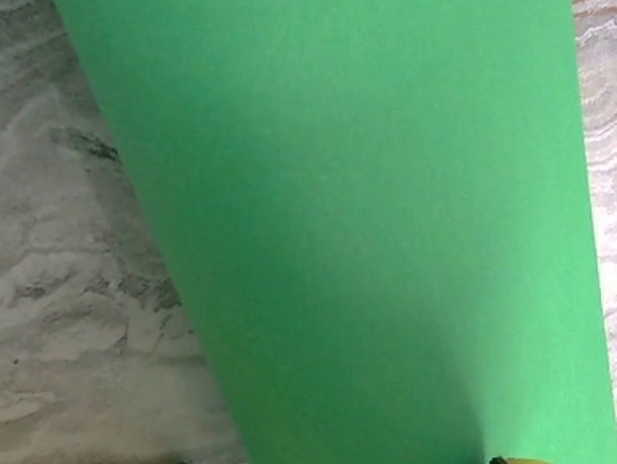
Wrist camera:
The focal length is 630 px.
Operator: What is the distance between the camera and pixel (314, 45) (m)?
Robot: 0.077 m
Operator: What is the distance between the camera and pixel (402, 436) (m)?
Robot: 0.094 m
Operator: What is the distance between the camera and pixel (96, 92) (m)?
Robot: 0.075 m
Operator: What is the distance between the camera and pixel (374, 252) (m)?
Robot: 0.087 m
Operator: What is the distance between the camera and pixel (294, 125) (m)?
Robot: 0.077 m
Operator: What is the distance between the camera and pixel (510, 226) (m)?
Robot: 0.105 m
